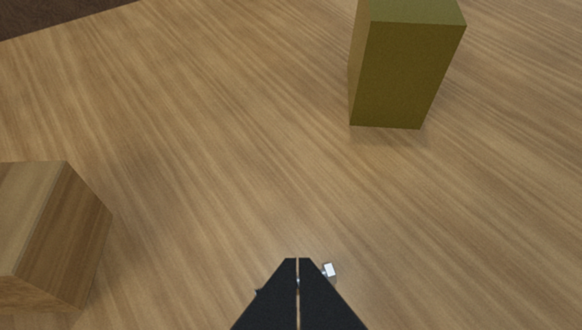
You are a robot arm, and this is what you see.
point-to-point distance the block at pixel (400, 59)–point (257, 190) - 10.3 cm.
the block at pixel (400, 59) z distance from camera - 17.4 cm.
farther one between point (237, 295) and point (188, 23) - Point (188, 23).
Euclidean distance point (79, 327) to point (13, 118) - 15.4 cm.
excess range of point (257, 190) relative to point (79, 327) - 4.2 cm.
nearest pick (point (128, 22), point (13, 118)) - Point (13, 118).
